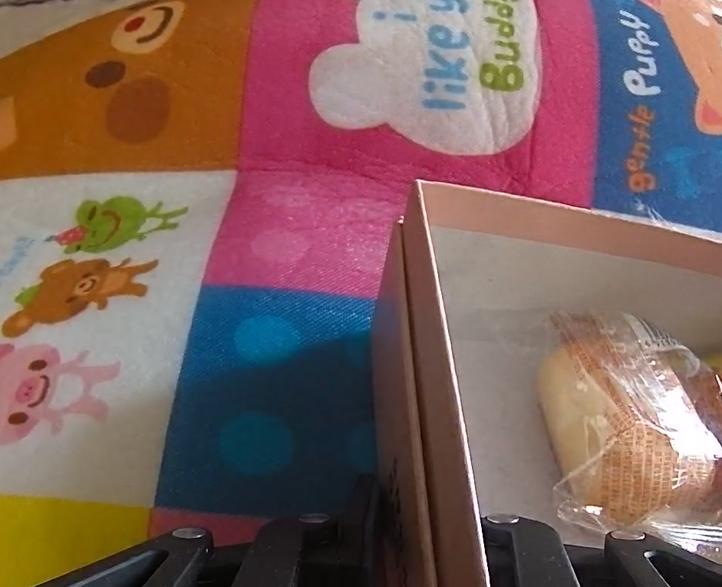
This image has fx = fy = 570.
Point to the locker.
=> I can't see the locker here.
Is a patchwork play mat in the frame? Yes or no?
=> yes
